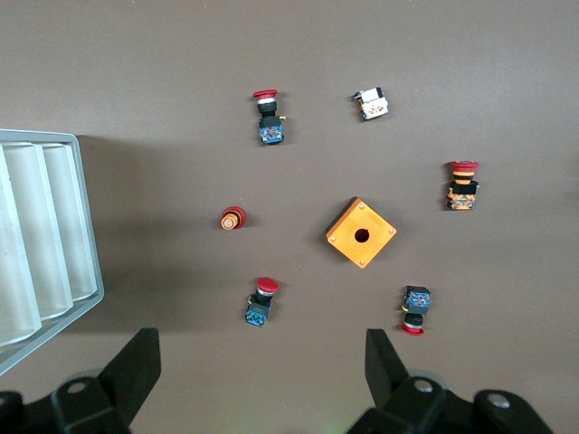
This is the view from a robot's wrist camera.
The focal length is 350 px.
The distance from the camera to point column 453, row 406 is 103 mm.
The estimated depth of point column 45, row 388 from the camera is 665 mm.
Point column 120, row 334 has a depth from the camera of 636 mm.
